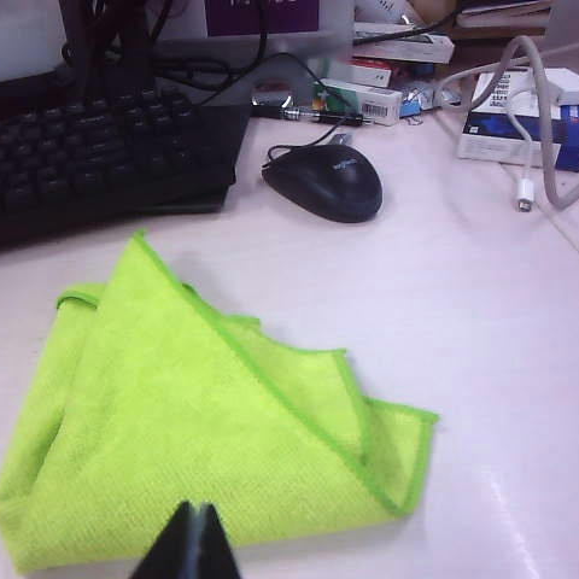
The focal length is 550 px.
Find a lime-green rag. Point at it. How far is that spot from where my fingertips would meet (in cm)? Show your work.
Where the fingertips would meet: pixel (196, 510), depth ≈ 9.5 cm
Lime-green rag: pixel (163, 403), depth ≈ 23.6 cm
Forward = object depth − fingertip depth = 23.6 − 9.5 = 14.1 cm
Right of the fingertips ≈ -2.8 cm
Down from the fingertips ≈ 1.1 cm
Straight-line distance = √(forward² + right² + down²) = √(14.1² + (-2.8)² + 1.1²) = 14.4 cm
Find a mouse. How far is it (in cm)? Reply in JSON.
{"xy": [329, 180], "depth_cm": 39.8}
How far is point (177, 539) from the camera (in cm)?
8.6
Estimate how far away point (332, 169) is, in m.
0.40
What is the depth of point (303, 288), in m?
0.34
